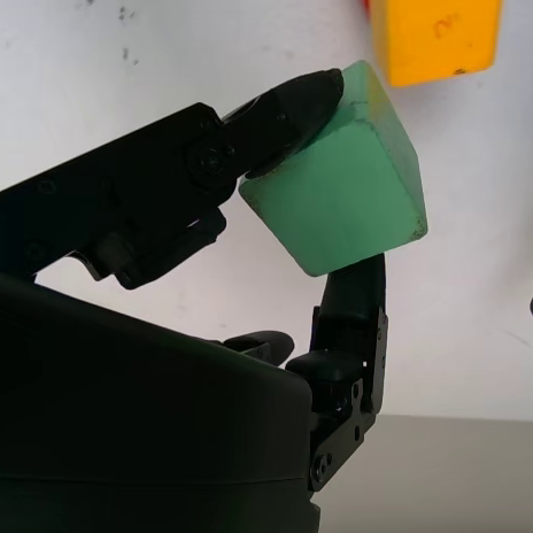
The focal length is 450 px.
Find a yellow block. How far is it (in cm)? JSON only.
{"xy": [430, 35], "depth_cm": 19.5}
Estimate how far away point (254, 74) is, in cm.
30.1
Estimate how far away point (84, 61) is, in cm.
29.5
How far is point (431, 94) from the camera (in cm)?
31.1
